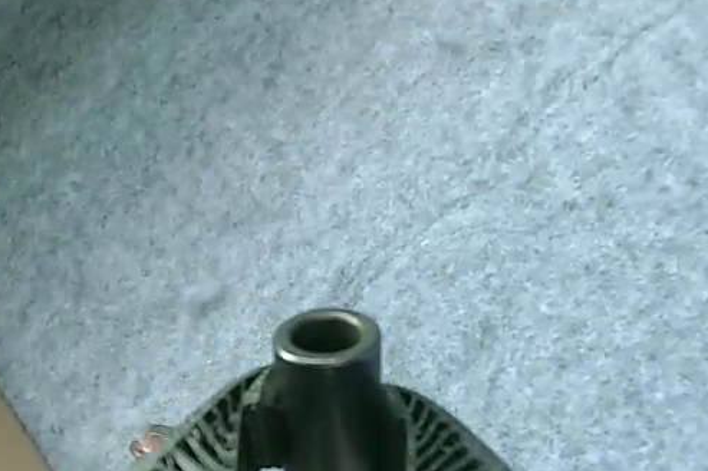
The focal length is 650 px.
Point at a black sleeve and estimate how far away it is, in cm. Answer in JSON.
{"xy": [326, 399], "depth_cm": 10.6}
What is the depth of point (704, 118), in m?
0.191
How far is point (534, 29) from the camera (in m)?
0.223
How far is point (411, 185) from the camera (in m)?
0.221
